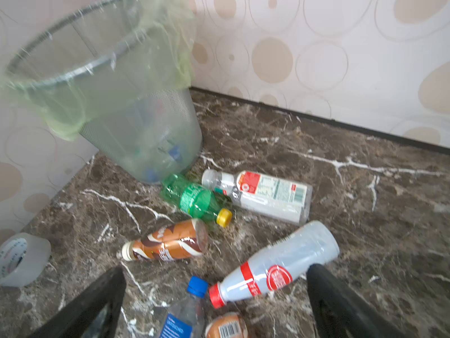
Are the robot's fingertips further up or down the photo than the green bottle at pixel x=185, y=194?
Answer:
down
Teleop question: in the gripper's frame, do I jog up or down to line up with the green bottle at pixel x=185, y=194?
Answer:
down
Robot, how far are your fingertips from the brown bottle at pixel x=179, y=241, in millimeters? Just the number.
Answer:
235
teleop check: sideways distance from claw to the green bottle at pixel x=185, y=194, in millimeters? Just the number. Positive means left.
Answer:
59
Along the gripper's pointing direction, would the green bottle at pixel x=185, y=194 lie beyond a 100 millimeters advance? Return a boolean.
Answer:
true
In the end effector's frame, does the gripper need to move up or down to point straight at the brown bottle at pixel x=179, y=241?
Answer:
down
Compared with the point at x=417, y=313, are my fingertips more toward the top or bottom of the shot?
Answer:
top
